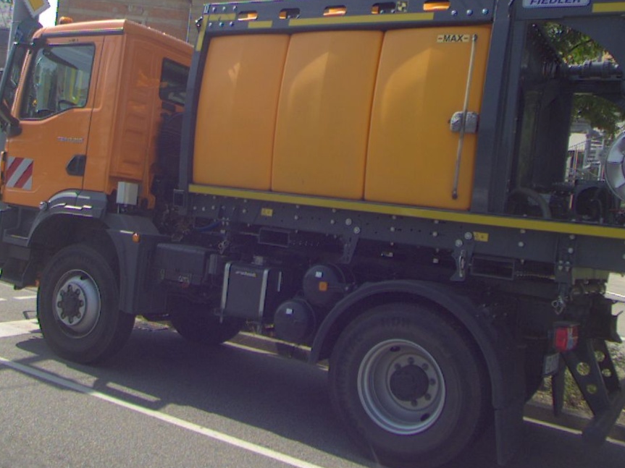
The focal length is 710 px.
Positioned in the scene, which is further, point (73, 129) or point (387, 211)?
point (73, 129)

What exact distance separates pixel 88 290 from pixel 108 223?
0.62 meters

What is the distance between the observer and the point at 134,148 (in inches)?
249

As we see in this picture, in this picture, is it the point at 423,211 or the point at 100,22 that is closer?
the point at 423,211

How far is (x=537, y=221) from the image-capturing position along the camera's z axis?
4.45m

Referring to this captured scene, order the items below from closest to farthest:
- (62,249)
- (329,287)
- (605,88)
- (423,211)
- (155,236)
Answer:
(423,211), (329,287), (155,236), (605,88), (62,249)

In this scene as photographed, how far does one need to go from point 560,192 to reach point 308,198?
102 inches

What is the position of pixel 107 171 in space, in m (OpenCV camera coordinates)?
(-1.79, -0.52, 6.07)

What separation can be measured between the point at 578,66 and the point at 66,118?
4431 mm

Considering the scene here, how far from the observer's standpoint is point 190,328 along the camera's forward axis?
7953mm

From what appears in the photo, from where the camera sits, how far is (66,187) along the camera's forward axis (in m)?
6.28

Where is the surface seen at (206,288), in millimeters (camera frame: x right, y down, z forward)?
(-908, 444, 6015)

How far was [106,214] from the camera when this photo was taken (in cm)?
601

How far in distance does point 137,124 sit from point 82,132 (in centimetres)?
50

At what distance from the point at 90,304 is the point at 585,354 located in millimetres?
3898

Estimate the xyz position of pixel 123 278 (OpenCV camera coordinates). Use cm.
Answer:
(-157, 36, 580)

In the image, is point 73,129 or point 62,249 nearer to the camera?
point 73,129

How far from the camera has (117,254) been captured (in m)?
6.42

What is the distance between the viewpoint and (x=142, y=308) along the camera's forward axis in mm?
5893

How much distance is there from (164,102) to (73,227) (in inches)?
58.1

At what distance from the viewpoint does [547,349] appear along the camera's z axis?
5.96 metres

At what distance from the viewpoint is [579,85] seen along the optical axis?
21.1ft

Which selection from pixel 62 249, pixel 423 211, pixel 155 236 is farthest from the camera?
pixel 62 249
